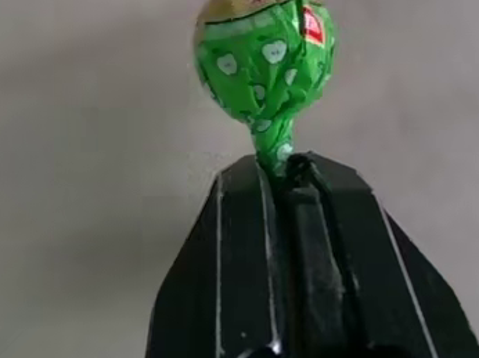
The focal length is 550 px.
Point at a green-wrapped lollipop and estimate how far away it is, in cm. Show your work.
Position in the image: (266, 33)
Edge pixels: (195, 33), (321, 94)
Span in the image = sqrt((321 - 195)^2 + (94 - 33)^2) = 140 px
Actual span ≈ 2.3 cm
Depth = focal length * actual span / span in the image = 550 * 2.3 / 140 = 9.0 cm
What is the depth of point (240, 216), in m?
0.071
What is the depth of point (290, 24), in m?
0.086
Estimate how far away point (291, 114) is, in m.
0.091
